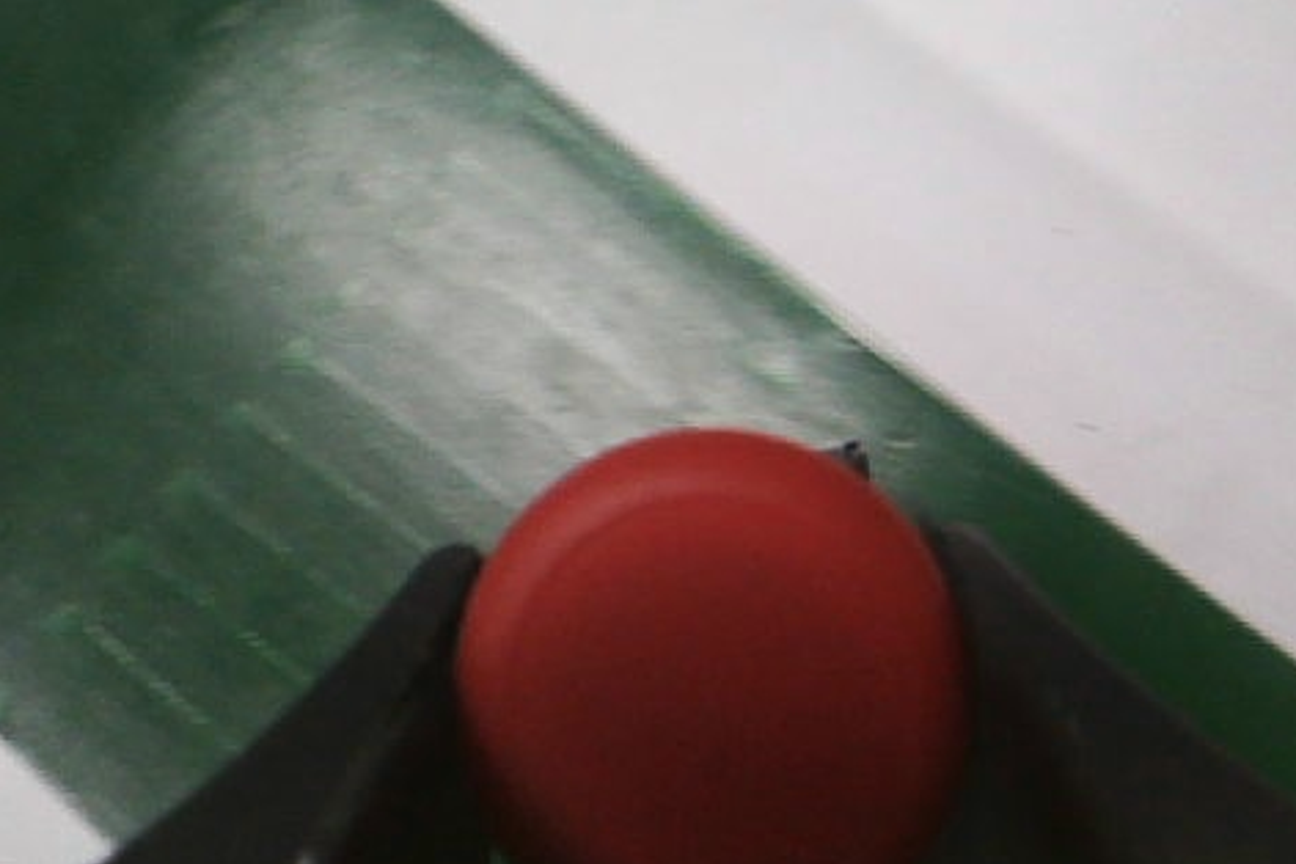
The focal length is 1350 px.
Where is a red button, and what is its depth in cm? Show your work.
Pixel: (714, 675)
Endpoints: (474, 754), (957, 634)
Span in the image = √((957 - 474)² + (754 - 634)²) = 498 px
Real span ≈ 3.2 cm
Depth = focal length × real span / span in the image = 1350 × 3.2 / 498 = 8.7 cm
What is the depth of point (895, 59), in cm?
32.1
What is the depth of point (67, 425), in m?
0.25
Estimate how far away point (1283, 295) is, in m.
0.30
